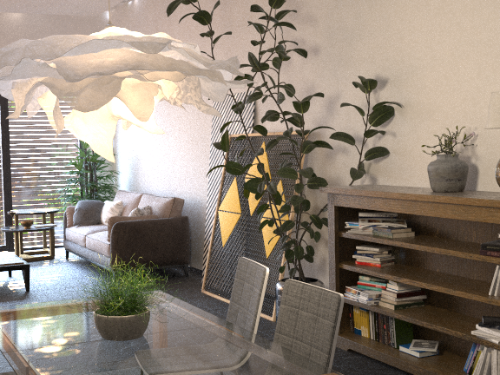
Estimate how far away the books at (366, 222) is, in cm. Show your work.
Edge pixels: (345, 225), (382, 220)
Physical size: about 27.1 cm
Size in the image = sqrt((382 - 345)^2 + (225 - 220)^2) = 37 px
Focal length: about 770 px
Depth = focal length * physical size / size in the image = 770 * 27.1 / 37 = 564.0 cm
